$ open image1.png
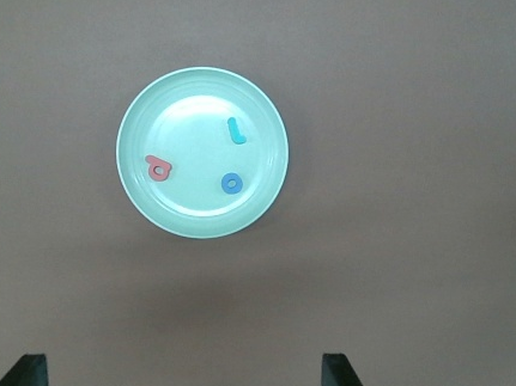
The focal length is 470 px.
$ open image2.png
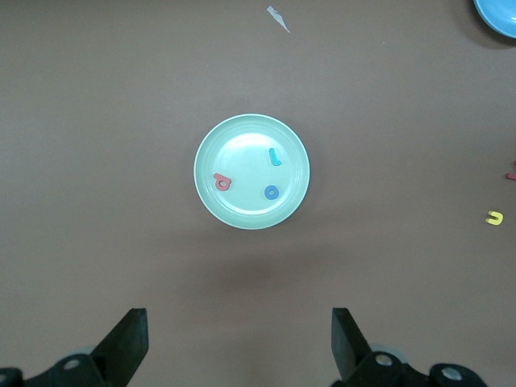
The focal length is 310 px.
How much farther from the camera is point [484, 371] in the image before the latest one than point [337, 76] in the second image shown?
9 centimeters
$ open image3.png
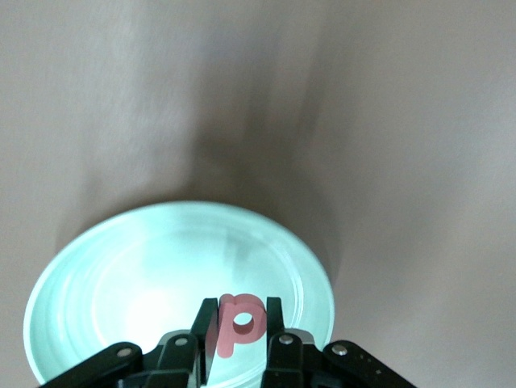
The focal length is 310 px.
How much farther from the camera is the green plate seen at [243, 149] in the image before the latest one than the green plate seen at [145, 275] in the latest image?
34 centimeters
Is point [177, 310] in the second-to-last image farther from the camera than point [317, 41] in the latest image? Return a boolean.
true
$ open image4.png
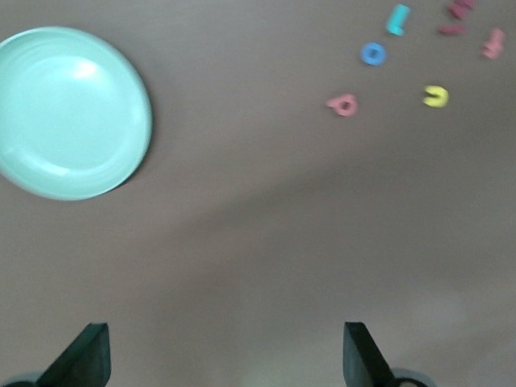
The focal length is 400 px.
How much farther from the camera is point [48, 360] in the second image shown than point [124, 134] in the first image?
8 centimeters
